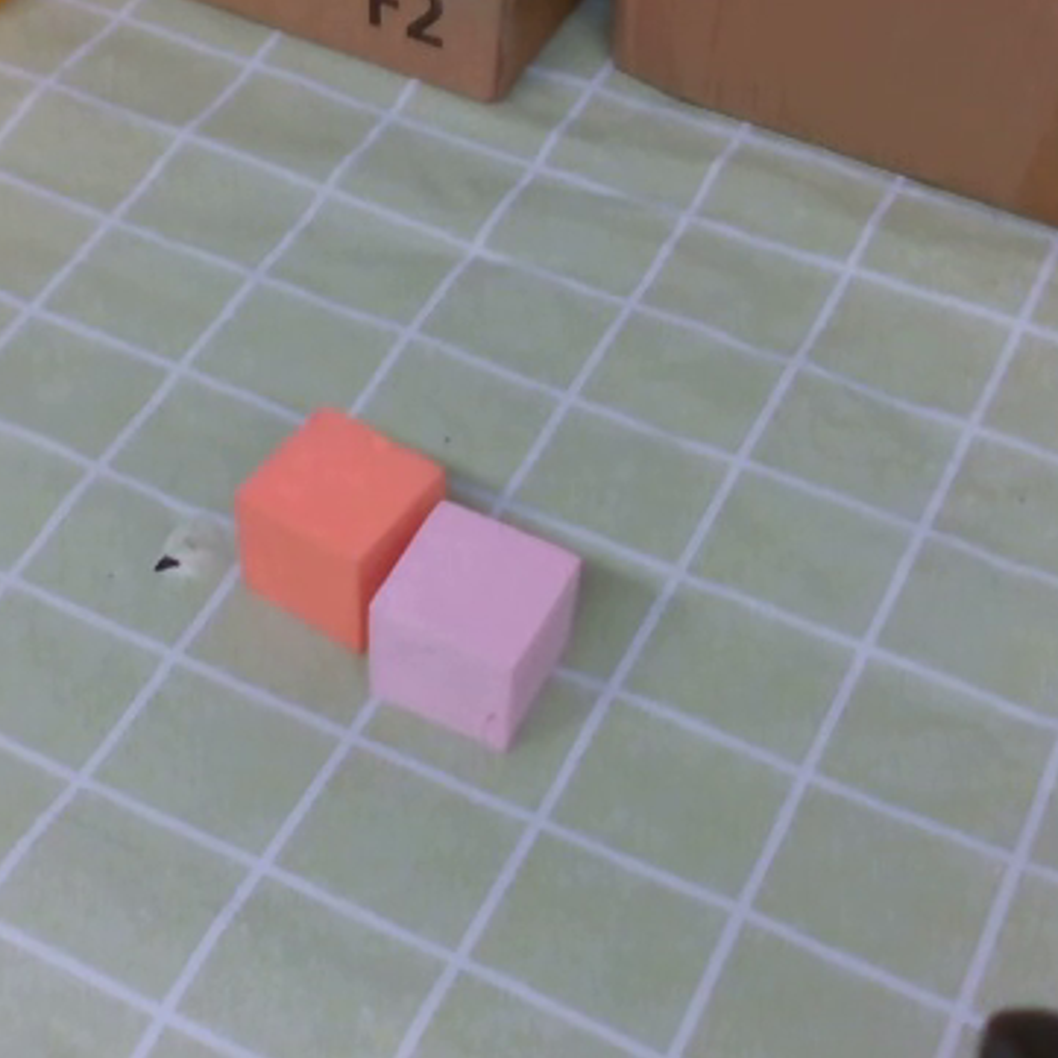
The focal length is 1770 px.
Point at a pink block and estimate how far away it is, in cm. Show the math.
Position in the image: (473, 611)
Edge pixels: (428, 720), (510, 529)
Span in the image = sqrt((510 - 428)**2 + (720 - 529)**2) = 208 px
Real span ~ 4.8 cm
Distance from the camera = focal length * real span / span in the image = 1770 * 4.8 / 208 = 40.8 cm
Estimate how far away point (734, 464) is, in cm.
45.6
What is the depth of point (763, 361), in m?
0.477
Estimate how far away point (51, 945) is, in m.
0.378
